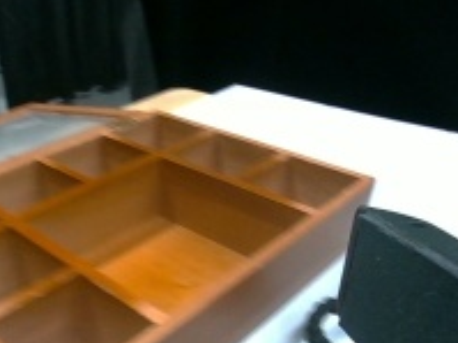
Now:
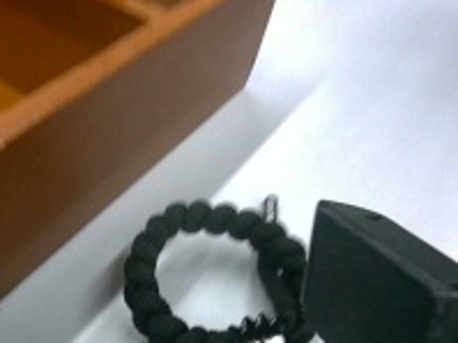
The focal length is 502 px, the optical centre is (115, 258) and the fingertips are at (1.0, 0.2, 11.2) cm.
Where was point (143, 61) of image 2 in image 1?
[309, 232]
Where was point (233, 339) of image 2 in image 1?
out of view
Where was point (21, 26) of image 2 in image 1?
[234, 215]
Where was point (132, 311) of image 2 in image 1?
out of view
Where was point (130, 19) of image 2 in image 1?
[298, 212]
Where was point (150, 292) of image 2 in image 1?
[321, 334]
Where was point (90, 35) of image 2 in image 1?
[276, 221]
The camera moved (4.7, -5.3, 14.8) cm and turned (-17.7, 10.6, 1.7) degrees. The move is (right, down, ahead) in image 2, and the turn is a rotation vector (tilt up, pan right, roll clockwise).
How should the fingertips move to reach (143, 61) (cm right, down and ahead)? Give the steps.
In image 1: (309, 232)
Lens distortion: small
With the camera's turn undone = (309, 232) rotated by (17.7, -10.6, -1.7) degrees = (214, 70)
Shift in x = 214 - 143 = 71 px
Pixels from centre = 214 - 115 = 99 px
Depth = (focal length * move right - pixels from centre * move ahead) / shift = (502 * 4.7 - 99 * 14.8) / 71 = (2359.4 - 1465.2) / 71 = 894.2 / 71 = 12.6 cm
Right of the camera = (x - centre x) * depth / focal length = (143 - 115) * 12.6 / 502 = 0.7 cm
Down from the camera = (y - centre y) * depth / focal length = (61 - 258) * 12.6 / 502 = -4.9 cm
From the fingertips = (right, down, depth) - fingertips = (0.7, -4.9, 12.6) - (1.0, 0.2, 11.2) = (-0.3, -5.1, 1.4) cm
Between the fingers? no
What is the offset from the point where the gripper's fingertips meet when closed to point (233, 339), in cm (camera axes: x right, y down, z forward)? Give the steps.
In image 1: out of view, so can't triangulate
Depth ~ 12.5 cm
Right of the camera = (x - centre x) * depth / focal length = (233 - 115) * 12.5 / 502 = 2.9 cm
Down from the camera = (y - centre y) * depth / focal length = (339 - 258) * 12.5 / 502 = 2.0 cm
From the fingertips = (right, down, depth) - fingertips = (2.9, 2.0, 12.5) - (1.0, 0.2, 11.2) = (1.9, 1.8, 1.3) cm
Between the fingers? no
